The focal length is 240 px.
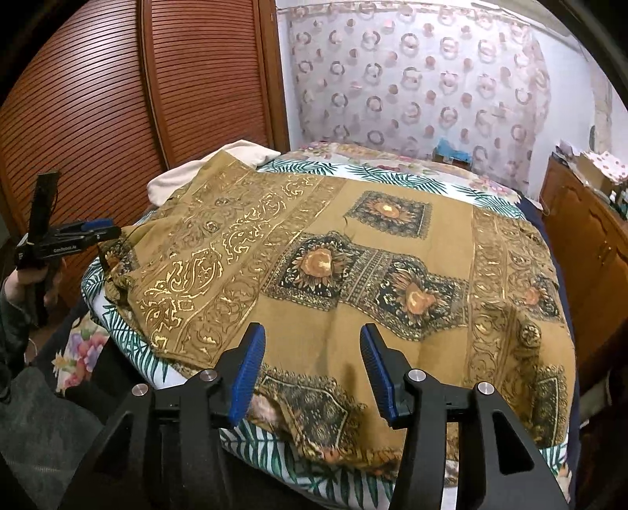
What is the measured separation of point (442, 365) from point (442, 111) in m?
2.069

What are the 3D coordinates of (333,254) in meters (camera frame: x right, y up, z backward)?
(0.020, 0.014, -0.251)

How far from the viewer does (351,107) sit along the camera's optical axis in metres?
1.784

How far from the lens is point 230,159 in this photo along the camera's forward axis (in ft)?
1.465

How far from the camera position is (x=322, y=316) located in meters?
0.203

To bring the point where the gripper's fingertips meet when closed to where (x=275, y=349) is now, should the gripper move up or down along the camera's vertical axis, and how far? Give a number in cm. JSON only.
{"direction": "down", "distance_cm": 3.0}

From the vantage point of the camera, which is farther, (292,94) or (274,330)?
(292,94)

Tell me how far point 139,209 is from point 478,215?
1.068m

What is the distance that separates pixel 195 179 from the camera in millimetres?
405

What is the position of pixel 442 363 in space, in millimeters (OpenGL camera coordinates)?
(92, -69, -149)

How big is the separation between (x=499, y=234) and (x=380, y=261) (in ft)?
0.638

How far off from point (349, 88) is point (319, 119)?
0.431 meters

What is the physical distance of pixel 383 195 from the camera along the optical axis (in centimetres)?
35.2

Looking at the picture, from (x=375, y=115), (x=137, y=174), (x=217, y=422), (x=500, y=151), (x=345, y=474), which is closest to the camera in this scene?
(x=217, y=422)

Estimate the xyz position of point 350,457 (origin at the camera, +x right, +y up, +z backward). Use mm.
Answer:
(21, -109, -108)

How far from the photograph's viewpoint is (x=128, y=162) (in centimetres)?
65.6

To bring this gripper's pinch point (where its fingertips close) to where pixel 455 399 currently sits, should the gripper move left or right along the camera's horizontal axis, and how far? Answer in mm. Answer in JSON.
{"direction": "right", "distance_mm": 46}

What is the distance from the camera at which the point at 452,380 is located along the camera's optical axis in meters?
0.139

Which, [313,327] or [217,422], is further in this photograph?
[313,327]

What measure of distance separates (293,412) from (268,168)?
0.487m

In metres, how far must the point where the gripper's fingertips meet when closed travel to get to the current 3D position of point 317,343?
0.061

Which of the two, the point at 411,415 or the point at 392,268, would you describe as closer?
the point at 411,415

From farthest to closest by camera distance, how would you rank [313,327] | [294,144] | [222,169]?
[294,144]
[222,169]
[313,327]

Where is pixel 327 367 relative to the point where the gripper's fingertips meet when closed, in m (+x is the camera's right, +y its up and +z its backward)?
(0.008, -0.030, -0.024)

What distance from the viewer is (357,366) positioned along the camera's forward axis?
15.2cm

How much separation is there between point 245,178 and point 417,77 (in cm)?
187.0

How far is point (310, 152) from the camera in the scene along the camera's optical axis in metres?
1.323
